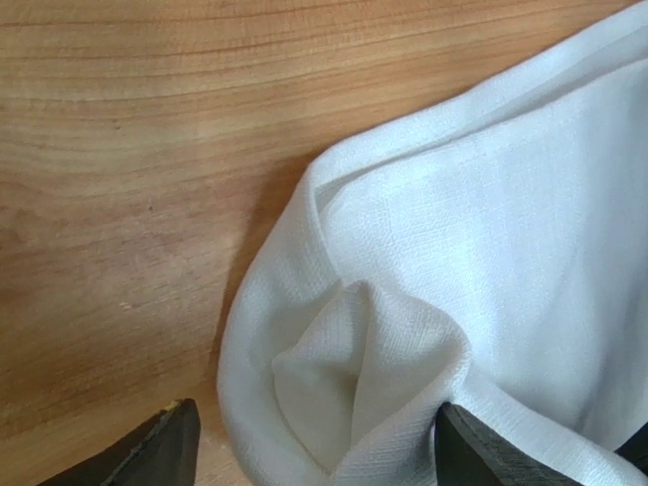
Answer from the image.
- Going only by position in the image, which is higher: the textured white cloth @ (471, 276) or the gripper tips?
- the textured white cloth @ (471, 276)
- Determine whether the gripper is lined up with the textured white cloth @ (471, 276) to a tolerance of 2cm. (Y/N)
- N
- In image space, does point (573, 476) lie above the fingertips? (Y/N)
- N
